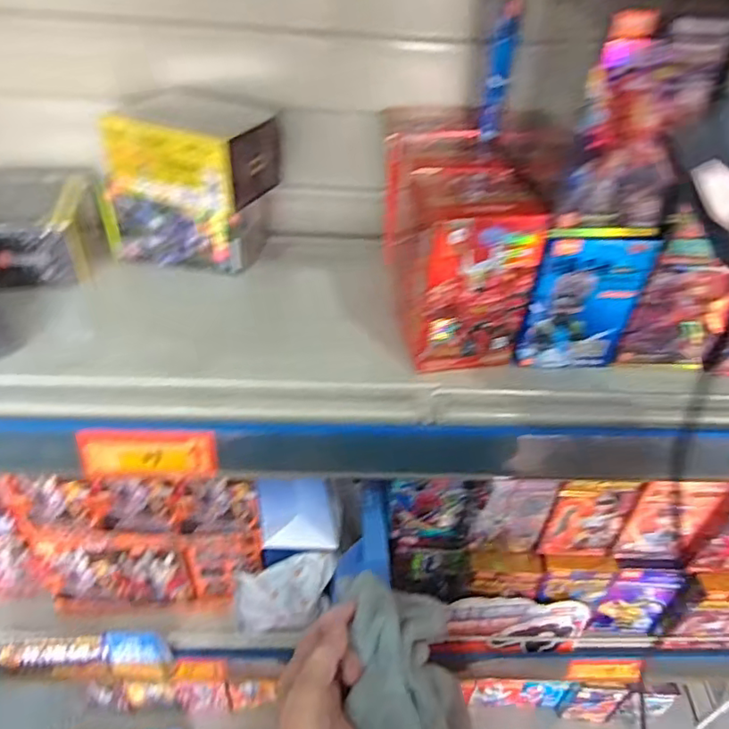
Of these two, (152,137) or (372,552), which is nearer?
(152,137)

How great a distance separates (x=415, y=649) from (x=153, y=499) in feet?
0.900

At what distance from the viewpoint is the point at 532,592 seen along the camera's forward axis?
0.583 m

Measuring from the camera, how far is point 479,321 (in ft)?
1.373

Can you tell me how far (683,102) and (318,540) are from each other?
1.400ft

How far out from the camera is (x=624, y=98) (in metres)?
0.341

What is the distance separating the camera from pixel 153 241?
1.740 feet

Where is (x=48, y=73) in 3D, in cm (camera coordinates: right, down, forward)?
(-30.3, -27.6, 58.6)

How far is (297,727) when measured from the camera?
1.042ft

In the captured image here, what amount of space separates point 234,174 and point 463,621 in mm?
486

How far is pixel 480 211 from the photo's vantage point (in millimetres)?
390

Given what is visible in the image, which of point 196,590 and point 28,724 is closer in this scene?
point 196,590

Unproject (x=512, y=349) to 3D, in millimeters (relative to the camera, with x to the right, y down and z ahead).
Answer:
(112, -10, 446)

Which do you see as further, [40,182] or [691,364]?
[40,182]

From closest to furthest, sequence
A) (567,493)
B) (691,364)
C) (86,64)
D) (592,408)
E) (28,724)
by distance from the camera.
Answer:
(592,408) < (691,364) < (567,493) < (86,64) < (28,724)

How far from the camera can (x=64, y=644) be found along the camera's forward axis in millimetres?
584

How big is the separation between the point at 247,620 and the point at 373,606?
0.246m

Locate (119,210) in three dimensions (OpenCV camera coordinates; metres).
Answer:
(-0.214, -0.133, 0.523)

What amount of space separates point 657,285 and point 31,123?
589 millimetres

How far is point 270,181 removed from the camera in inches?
20.10

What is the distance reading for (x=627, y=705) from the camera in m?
0.895

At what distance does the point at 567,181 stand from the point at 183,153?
0.272 m

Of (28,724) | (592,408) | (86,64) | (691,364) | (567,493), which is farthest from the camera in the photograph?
(28,724)
